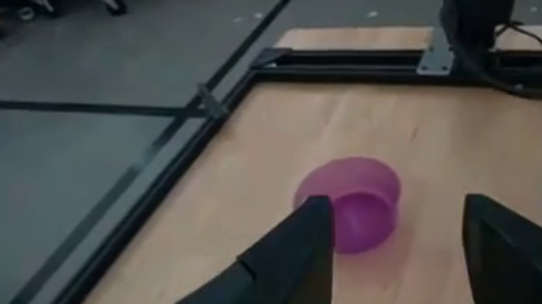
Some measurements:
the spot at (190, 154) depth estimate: 762 millimeters
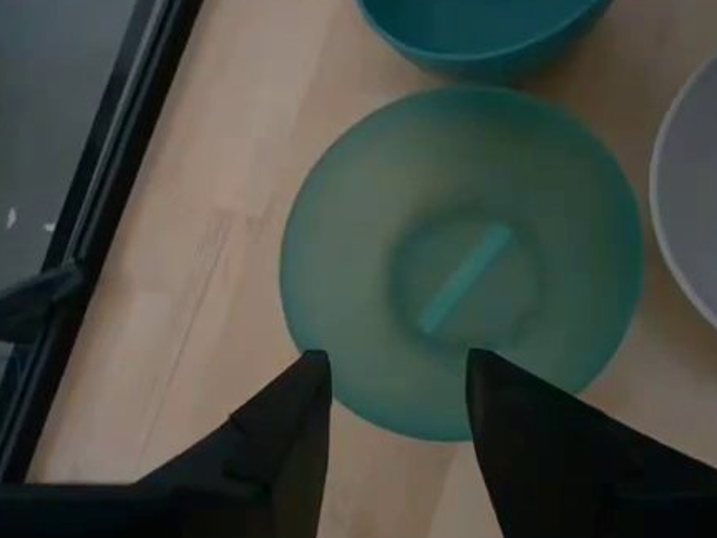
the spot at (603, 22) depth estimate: 313 millimeters
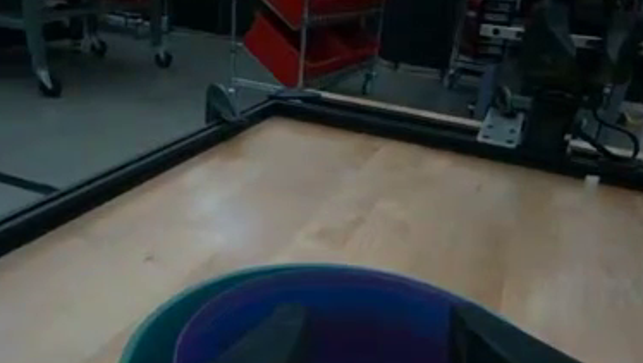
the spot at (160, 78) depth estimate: 3965 millimeters
